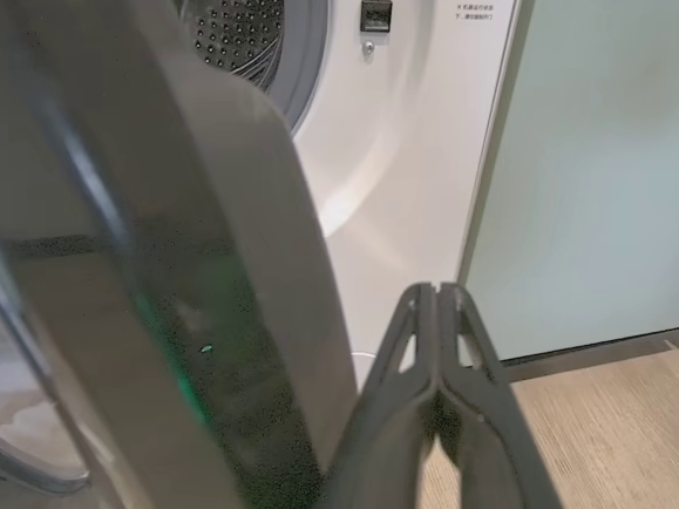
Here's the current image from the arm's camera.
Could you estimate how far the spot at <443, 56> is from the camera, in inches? 15.6 inches.
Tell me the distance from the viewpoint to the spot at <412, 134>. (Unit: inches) 17.2 inches.
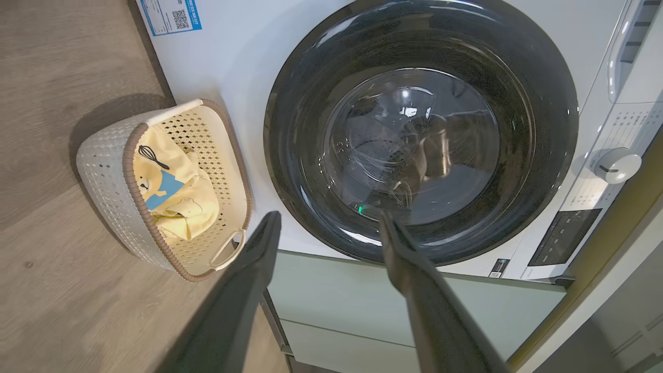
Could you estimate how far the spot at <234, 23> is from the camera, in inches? 15.7 inches.
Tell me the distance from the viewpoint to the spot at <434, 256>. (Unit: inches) 19.9 inches.
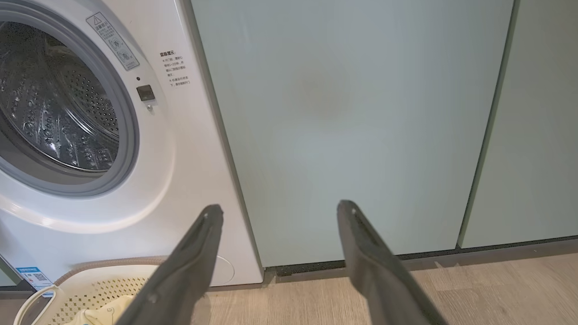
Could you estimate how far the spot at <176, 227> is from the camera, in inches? 21.4 inches.
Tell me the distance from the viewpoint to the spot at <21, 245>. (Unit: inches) 22.6 inches.
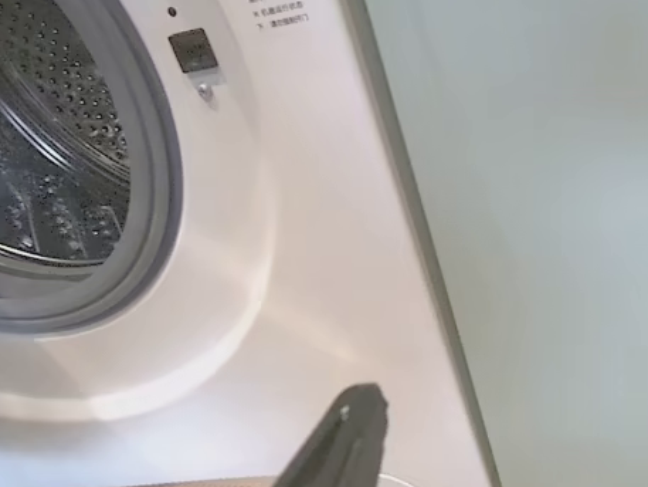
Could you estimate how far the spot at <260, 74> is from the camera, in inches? 16.6 inches.
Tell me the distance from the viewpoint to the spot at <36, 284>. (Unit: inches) 23.7 inches.
